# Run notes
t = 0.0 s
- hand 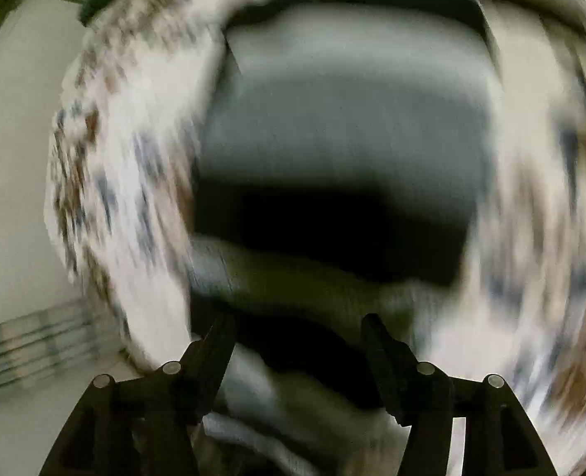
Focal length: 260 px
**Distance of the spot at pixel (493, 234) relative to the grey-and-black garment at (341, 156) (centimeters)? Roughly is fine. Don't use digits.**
eleven centimetres

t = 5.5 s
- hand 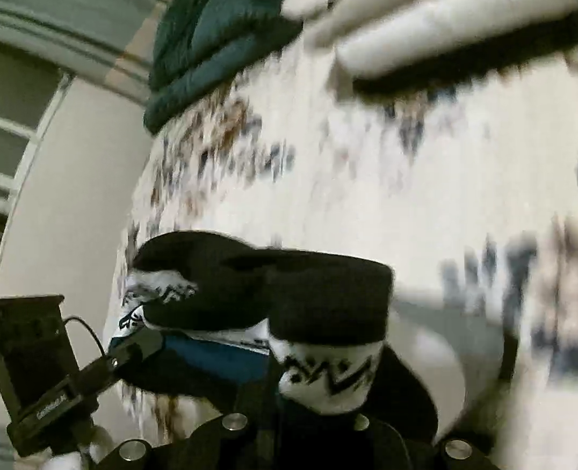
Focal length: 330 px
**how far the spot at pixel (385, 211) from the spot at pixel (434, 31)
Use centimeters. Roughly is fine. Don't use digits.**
sixteen centimetres

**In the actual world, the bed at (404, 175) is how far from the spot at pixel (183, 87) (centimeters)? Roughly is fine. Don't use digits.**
seventy centimetres

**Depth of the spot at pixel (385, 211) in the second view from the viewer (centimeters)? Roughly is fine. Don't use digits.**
twenty-eight centimetres

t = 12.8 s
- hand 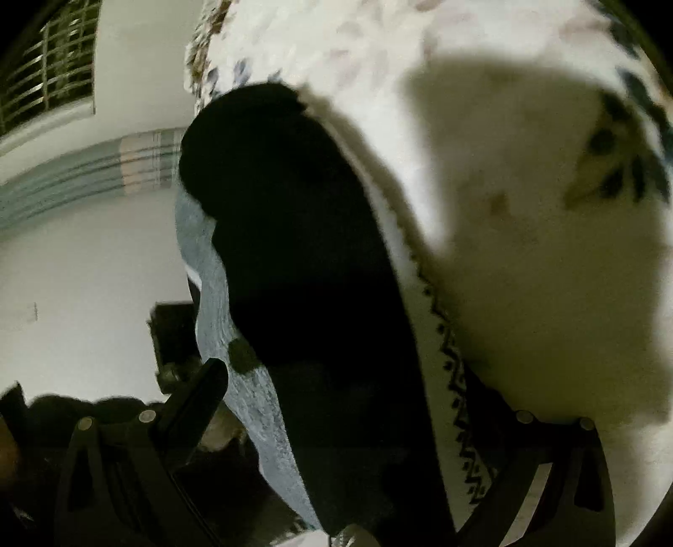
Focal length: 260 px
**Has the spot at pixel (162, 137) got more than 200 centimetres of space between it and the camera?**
no

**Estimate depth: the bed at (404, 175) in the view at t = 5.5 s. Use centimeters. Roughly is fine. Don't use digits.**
twenty-seven centimetres

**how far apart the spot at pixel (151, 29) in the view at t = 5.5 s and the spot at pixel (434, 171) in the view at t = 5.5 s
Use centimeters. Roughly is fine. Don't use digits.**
one hundred forty-three centimetres

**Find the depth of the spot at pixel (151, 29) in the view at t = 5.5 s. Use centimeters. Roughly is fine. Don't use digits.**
one hundred sixteen centimetres

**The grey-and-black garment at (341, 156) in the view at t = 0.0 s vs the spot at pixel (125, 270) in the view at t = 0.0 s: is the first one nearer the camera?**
yes

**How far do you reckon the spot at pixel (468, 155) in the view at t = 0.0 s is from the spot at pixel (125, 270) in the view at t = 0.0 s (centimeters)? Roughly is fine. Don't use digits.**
forty-one centimetres

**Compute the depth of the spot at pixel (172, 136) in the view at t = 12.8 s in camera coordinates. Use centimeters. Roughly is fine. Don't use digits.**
eighty-seven centimetres

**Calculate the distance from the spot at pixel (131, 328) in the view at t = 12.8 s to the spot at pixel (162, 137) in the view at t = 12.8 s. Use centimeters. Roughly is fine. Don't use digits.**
eighty-four centimetres

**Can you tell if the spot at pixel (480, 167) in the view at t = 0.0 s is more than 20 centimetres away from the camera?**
no

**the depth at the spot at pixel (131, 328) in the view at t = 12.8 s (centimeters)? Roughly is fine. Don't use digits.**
seventy-six centimetres

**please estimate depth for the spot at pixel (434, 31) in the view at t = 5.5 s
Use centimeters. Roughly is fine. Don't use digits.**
twenty centimetres

